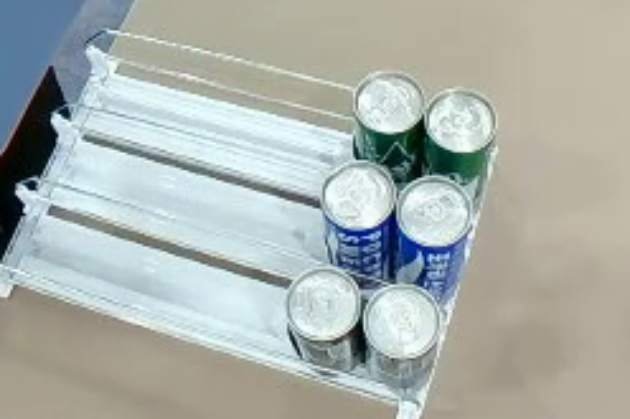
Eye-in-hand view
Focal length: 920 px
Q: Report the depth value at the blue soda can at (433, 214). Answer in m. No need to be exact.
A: 0.60
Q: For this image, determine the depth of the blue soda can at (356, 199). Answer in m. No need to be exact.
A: 0.61
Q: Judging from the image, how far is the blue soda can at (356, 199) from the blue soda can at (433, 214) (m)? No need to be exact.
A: 0.05
